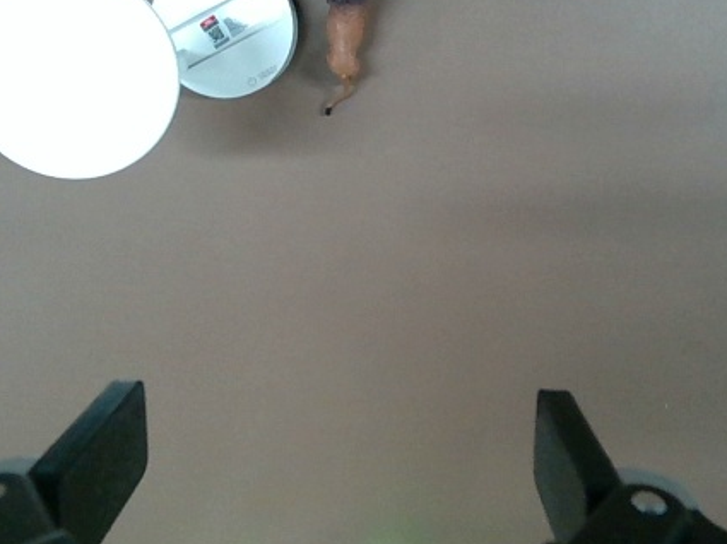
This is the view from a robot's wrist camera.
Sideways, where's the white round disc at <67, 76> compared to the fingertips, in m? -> 0.165 m to the left
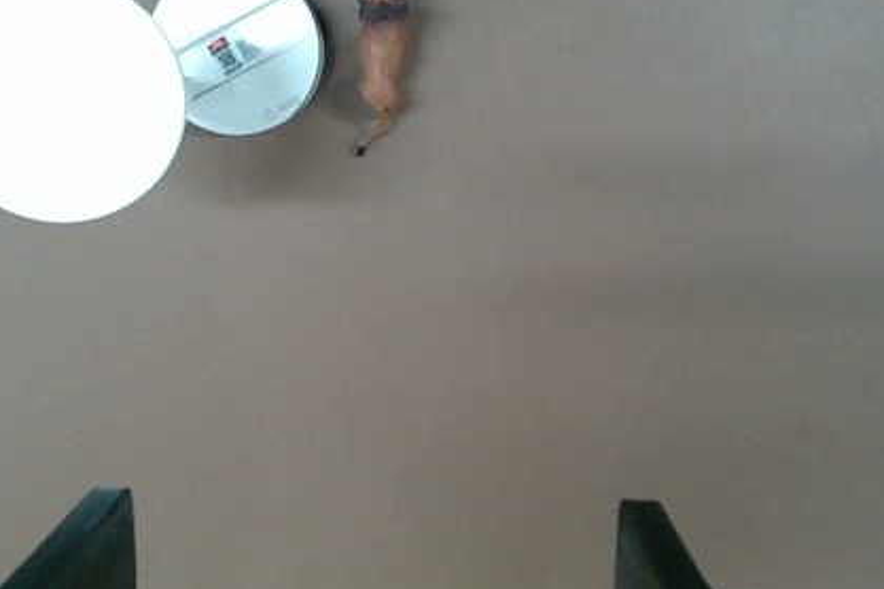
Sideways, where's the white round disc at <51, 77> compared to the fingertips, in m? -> 0.167 m to the left
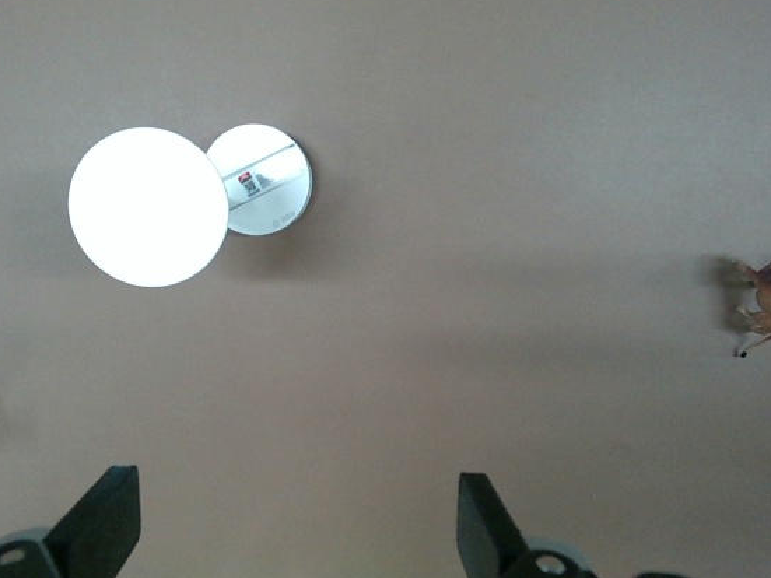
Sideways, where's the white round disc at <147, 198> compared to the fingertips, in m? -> 0.129 m to the left
